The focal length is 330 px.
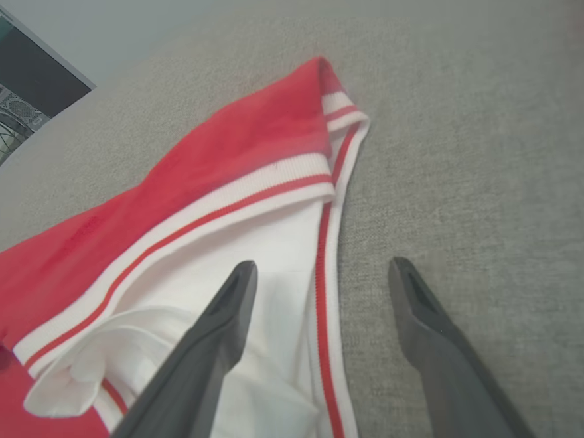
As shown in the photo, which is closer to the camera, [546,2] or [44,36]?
[546,2]

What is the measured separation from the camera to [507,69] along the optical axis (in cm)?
12.3

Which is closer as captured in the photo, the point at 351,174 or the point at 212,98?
the point at 351,174

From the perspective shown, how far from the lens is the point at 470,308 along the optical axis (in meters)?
0.094

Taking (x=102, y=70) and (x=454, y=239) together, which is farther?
(x=102, y=70)

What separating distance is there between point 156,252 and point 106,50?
2.436 feet

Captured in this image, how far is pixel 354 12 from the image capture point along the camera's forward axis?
0.198 meters

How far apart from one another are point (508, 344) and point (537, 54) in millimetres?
112

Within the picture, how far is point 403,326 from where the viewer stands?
0.272 ft

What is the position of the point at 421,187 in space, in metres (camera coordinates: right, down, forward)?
(0.049, -0.012, 0.118)

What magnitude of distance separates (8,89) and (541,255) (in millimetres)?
1350

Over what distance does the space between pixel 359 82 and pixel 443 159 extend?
0.067 metres

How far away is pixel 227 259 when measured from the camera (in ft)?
0.439

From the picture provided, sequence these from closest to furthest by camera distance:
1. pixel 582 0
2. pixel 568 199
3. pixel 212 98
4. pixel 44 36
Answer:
pixel 568 199
pixel 582 0
pixel 212 98
pixel 44 36

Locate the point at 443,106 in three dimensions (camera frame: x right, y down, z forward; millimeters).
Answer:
(63, -47, 130)

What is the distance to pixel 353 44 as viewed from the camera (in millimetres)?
180

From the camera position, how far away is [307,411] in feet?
0.329

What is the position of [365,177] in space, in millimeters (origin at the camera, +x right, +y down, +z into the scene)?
(31, -17, 132)

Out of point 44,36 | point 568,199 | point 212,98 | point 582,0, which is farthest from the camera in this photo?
point 44,36

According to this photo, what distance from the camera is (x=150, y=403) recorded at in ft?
0.204

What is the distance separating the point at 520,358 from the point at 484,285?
0.070ft

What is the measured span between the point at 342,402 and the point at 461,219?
71 millimetres

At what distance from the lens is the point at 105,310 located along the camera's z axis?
146 mm
